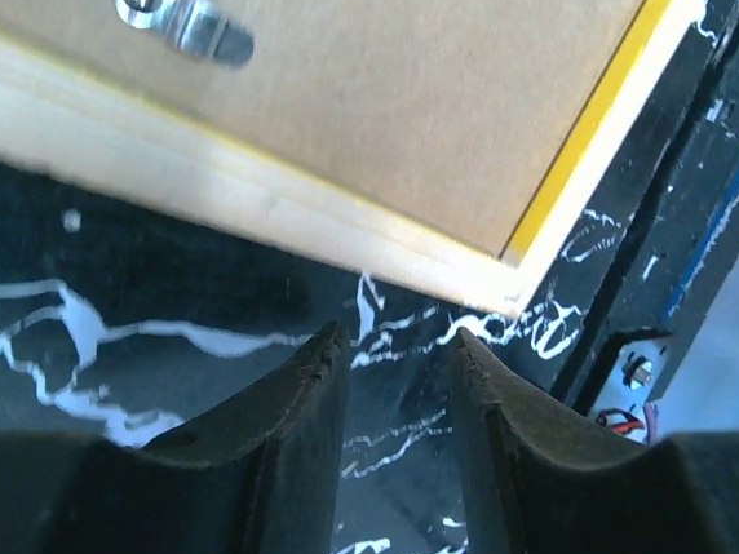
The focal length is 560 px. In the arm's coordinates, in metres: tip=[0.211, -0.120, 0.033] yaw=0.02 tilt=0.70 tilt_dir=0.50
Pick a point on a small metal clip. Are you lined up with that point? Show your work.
Small metal clip: at (173, 13)
Spot straight below the gripper: (360, 303)
Error right in the picture ≈ -0.038 m
Error up in the picture ≈ 0.082 m
Picture right, in the arm's axes = (cos(yaw), sin(yaw)) = (cos(0.02), sin(0.02)) = (1.000, 0.020)
Picture up, in the arm's axes = (-sin(yaw), cos(yaw)) = (-0.020, 1.000)
Move = error right · picture right + error up · picture up = -0.038 · (1.000, 0.020) + 0.082 · (-0.020, 1.000) = (-0.040, 0.081) m
New position = tip + move = (0.211, -0.120) + (-0.040, 0.081) = (0.171, -0.039) m
Length of the move = √((-0.040)² + 0.081²) = 0.090 m
Lined up (within 0.02 m)? 0.090 ≥ 0.02, so no
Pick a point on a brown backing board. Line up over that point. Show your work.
Brown backing board: at (412, 87)
Spot straight below the gripper: (360, 303)
Error right in the picture ≈ 0.010 m
Error up in the picture ≈ 0.063 m
Picture right, in the arm's axes = (cos(yaw), sin(yaw)) = (cos(0.02), sin(0.02)) = (1.000, 0.020)
Picture up, in the arm's axes = (-sin(yaw), cos(yaw)) = (-0.020, 1.000)
Move = error right · picture right + error up · picture up = 0.010 · (1.000, 0.020) + 0.063 · (-0.020, 1.000) = (0.009, 0.063) m
New position = tip + move = (0.211, -0.120) + (0.009, 0.063) = (0.220, -0.057) m
Length of the move = √(0.009² + 0.063²) = 0.064 m
Already lined up (within 0.02 m)? 0.064 ≥ 0.02, so no
